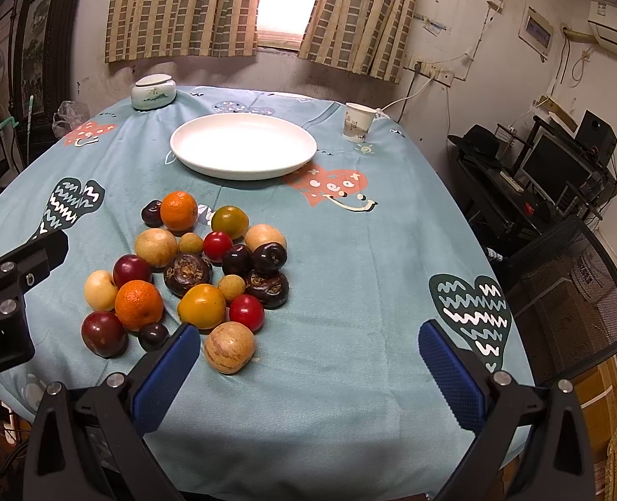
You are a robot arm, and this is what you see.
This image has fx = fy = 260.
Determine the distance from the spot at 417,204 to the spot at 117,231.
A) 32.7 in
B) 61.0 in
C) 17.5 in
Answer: C) 17.5 in
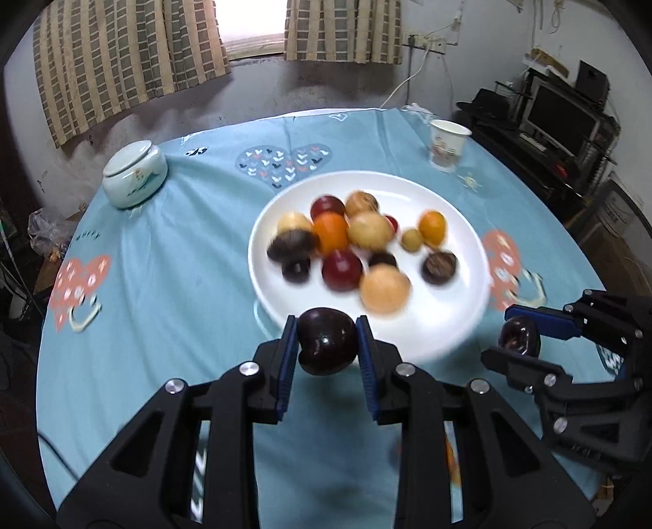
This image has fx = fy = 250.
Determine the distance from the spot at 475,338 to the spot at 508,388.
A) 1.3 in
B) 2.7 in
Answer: B) 2.7 in
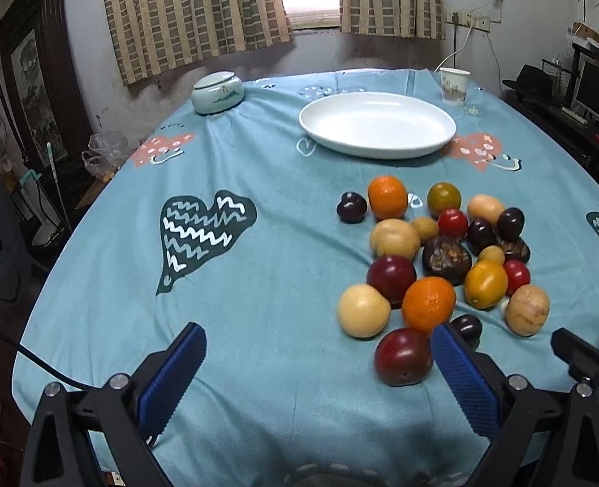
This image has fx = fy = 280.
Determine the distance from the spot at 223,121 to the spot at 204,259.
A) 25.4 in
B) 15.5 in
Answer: B) 15.5 in
